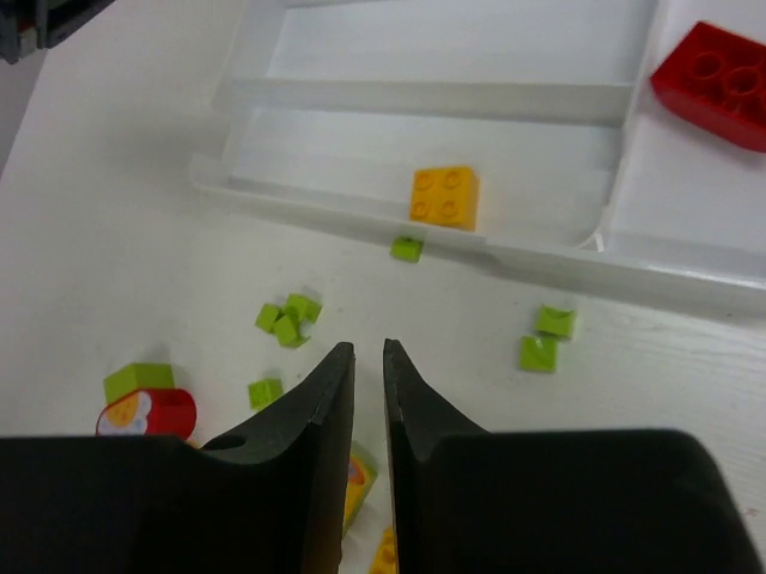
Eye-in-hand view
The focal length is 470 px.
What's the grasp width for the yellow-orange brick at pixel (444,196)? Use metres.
0.035 metres
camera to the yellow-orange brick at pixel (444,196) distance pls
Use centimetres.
24.5 centimetres
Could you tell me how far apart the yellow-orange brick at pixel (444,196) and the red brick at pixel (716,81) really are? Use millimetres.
127 millimetres
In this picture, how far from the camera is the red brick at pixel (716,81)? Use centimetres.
20.0 centimetres
